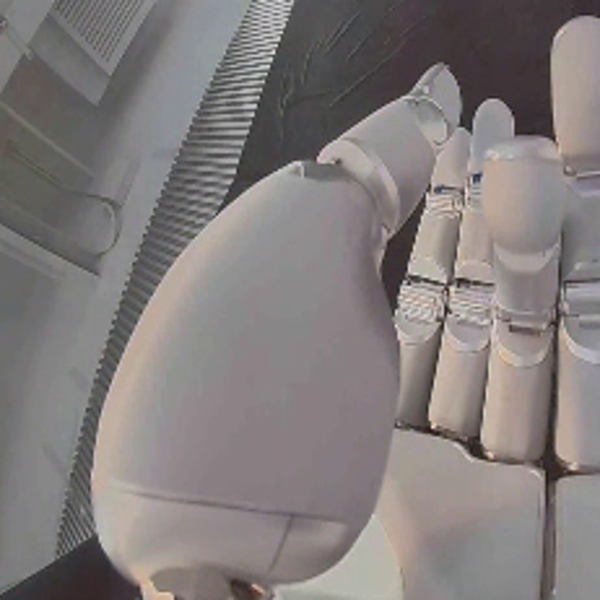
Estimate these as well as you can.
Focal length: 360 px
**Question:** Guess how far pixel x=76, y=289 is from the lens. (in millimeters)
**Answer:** That's 1461 mm.

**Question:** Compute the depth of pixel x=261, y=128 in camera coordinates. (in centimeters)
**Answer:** Somewhere near 118.4 cm.

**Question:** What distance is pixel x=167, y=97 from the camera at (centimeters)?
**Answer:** Approximately 159.4 cm.

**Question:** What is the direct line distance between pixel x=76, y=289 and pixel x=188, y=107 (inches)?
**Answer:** Just about 33.2 in.

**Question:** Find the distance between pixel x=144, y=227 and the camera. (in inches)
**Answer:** The depth is 56.0 in.

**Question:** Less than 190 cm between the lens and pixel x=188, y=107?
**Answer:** yes

